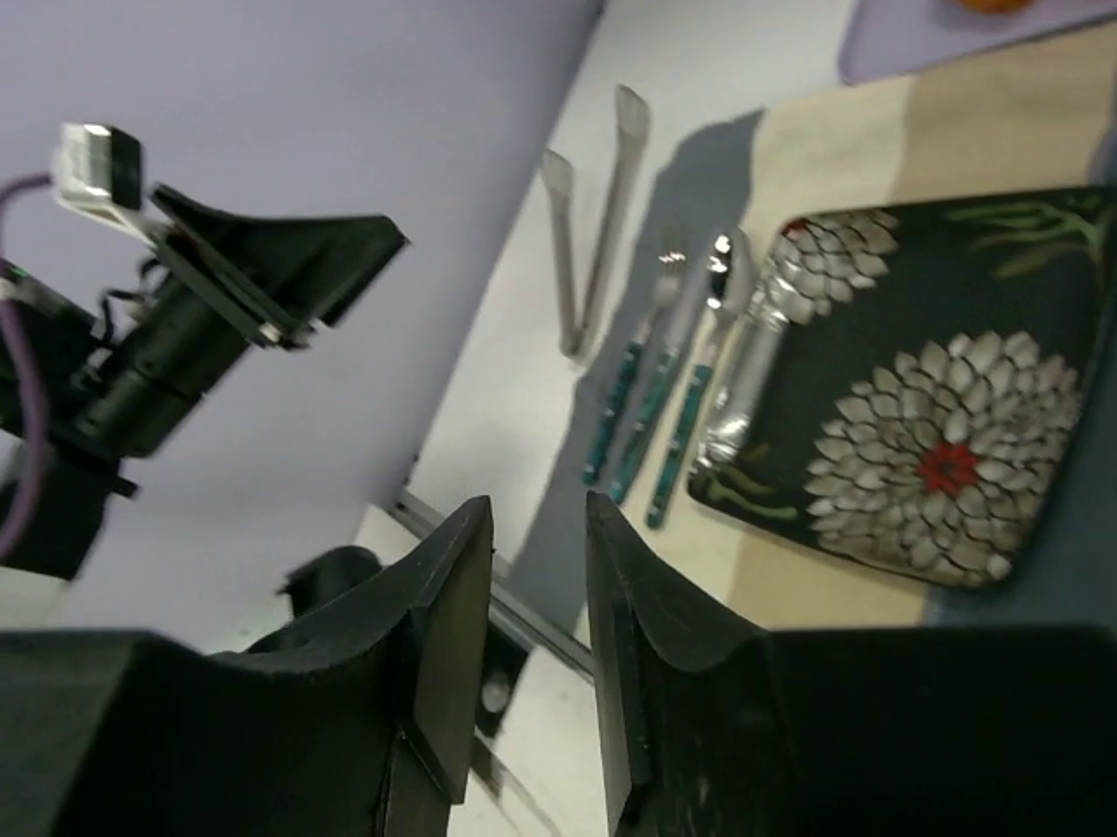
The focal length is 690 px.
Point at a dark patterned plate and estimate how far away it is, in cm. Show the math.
Pixel: (913, 422)
Edge pixels: (846, 557), (970, 199)
Apparent size = √((970 − 846)² + (557 − 199)²) = 379 px
Physical size ≈ 19.2 cm
Distance = focal length × physical size / apparent size = 690 × 19.2 / 379 = 35.0 cm
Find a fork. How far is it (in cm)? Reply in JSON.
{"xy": [672, 239], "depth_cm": 55.0}
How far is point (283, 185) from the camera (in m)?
0.721
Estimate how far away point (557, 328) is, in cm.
64.7
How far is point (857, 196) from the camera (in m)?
0.428
